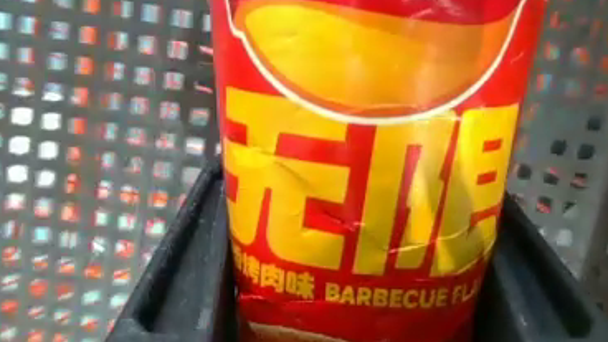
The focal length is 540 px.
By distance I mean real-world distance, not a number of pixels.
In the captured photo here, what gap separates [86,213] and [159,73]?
60 millimetres

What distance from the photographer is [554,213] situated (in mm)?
201

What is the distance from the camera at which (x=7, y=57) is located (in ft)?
0.66

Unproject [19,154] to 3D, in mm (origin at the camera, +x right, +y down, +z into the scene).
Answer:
(-106, -6, 206)

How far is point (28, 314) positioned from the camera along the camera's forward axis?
0.21 metres

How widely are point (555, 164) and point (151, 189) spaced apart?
0.485 ft

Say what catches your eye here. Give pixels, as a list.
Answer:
- can (374, 179)

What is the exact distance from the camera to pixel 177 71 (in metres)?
0.20

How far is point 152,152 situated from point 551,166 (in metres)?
0.14

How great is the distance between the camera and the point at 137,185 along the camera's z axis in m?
0.20

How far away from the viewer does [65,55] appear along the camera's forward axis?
0.20 m

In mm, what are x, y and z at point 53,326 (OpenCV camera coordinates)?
(-99, 62, 214)

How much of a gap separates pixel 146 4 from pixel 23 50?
0.05 m

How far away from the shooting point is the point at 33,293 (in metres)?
0.21

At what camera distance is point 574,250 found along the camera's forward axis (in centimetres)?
20.3
